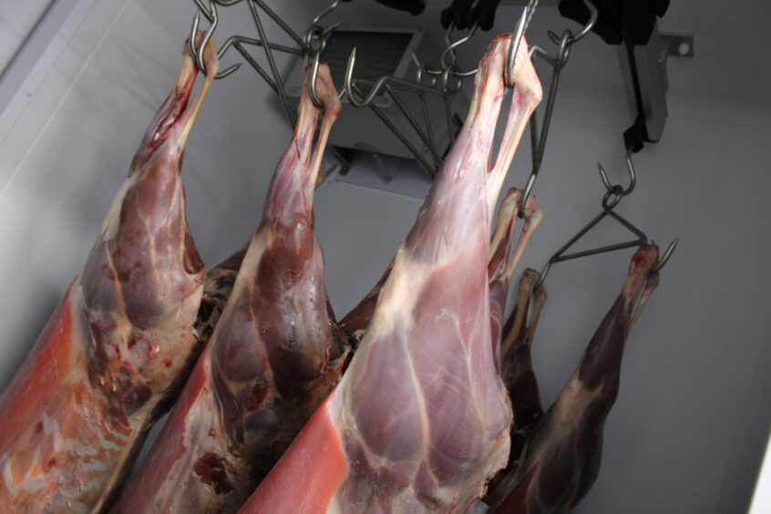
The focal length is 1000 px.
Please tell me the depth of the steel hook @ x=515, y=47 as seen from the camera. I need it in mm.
about 1089 mm
